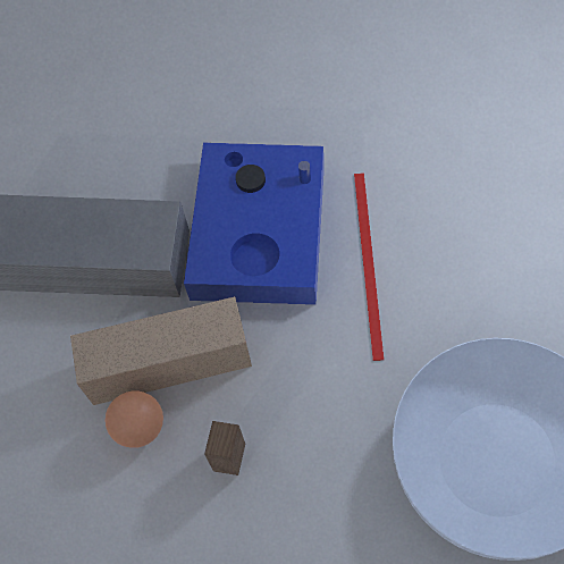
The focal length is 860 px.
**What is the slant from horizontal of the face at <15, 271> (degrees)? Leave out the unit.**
90

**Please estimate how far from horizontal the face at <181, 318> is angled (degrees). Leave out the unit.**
0

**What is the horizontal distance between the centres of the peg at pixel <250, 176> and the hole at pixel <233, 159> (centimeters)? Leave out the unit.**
4

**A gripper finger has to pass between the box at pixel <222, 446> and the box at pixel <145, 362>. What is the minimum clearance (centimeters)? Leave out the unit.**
7

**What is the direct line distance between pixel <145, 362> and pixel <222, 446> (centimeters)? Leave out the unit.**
12

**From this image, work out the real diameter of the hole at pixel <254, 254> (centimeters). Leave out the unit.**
5

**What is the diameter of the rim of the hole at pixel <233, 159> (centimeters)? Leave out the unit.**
2

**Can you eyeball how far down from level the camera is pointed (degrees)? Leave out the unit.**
62

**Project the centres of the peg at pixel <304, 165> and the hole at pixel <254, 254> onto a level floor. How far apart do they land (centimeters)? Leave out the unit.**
11

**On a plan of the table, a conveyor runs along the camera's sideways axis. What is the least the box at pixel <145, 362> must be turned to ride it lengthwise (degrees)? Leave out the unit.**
13

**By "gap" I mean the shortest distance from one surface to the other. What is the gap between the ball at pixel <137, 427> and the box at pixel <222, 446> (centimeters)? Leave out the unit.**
6

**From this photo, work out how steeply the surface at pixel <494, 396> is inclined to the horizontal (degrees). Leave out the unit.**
25

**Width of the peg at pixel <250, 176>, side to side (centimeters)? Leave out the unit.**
3

